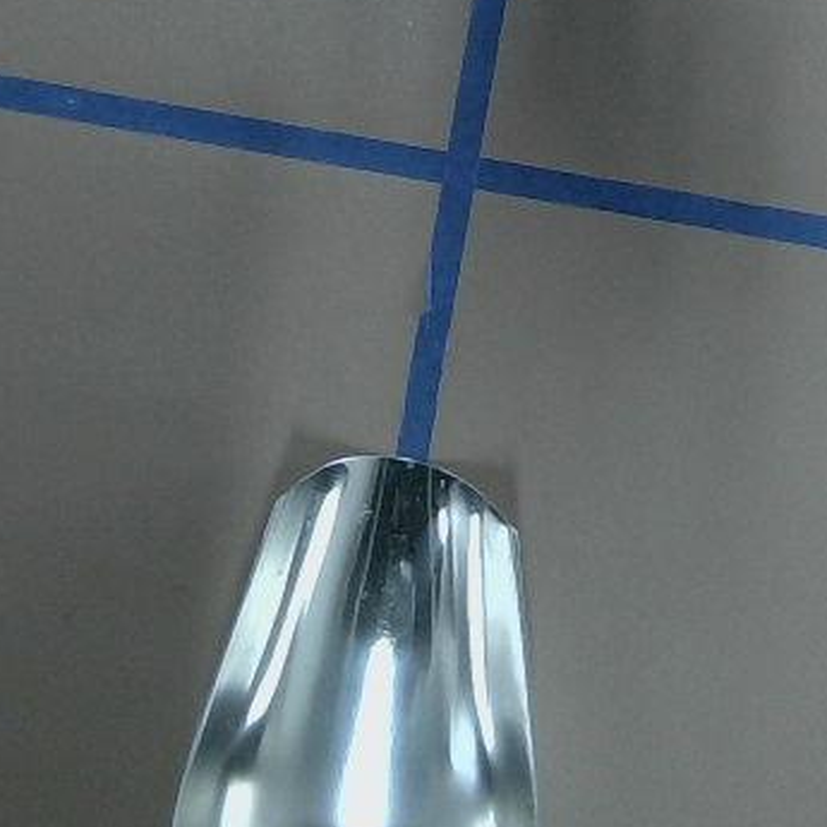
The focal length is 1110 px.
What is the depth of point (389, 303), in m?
0.337
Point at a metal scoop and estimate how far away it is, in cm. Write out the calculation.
Pixel: (365, 739)
Edges: (221, 669), (526, 669)
Span in pixels = 526 - 221 = 305 px
True span ≈ 8.7 cm
Depth = focal length * true span / span in pixels = 1110 * 8.7 / 305 = 31.7 cm
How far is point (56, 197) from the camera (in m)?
0.332
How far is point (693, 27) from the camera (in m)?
0.343
